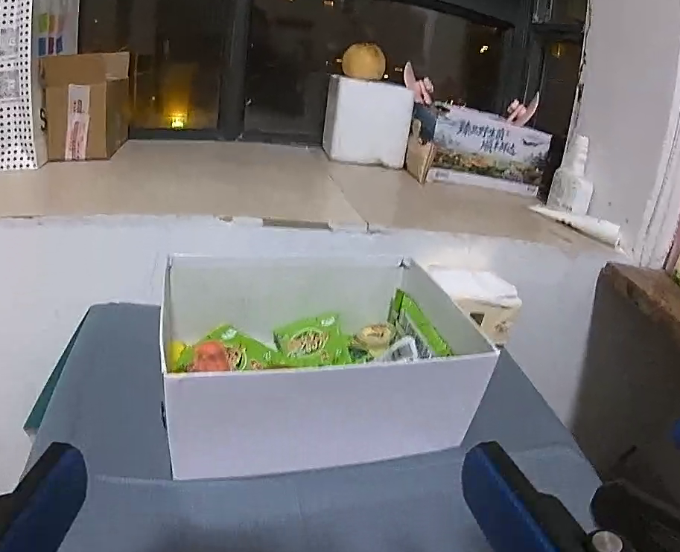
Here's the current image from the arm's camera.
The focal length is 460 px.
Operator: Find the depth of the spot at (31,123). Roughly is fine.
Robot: 65 cm
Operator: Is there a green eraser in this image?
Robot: no
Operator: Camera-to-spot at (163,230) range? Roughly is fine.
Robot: 55 cm
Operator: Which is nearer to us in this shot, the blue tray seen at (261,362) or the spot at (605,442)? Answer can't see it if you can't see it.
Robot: can't see it
